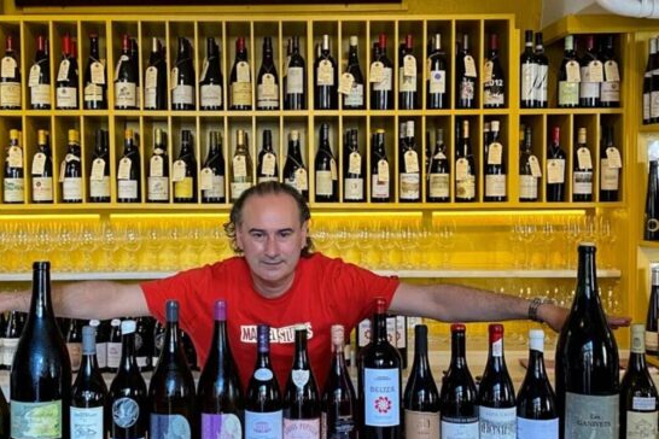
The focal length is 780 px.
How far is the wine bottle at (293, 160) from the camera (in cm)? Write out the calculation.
Endpoints: (298, 130), (298, 191)
Physical size ≈ 21.5 cm
Apparent size = 191 - 130 = 61 px
Depth = focal length * physical size / apparent size = 780 * 21.5 / 61 = 274.9 cm
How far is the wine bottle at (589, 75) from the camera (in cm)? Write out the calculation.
Endpoints: (593, 35), (590, 107)
Physical size ≈ 24.1 cm
Apparent size = sqrt((593 - 590)^2 + (107 - 35)^2) = 72 px
Depth = focal length * physical size / apparent size = 780 * 24.1 / 72 = 261.1 cm
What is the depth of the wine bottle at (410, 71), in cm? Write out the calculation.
Endpoints: (408, 33), (408, 109)
Physical size ≈ 25.6 cm
Apparent size = 109 - 33 = 76 px
Depth = focal length * physical size / apparent size = 780 * 25.6 / 76 = 262.7 cm
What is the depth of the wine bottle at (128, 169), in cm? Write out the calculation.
Endpoints: (128, 128), (128, 202)
Physical size ≈ 25.4 cm
Apparent size = 202 - 128 = 74 px
Depth = focal length * physical size / apparent size = 780 * 25.4 / 74 = 267.7 cm
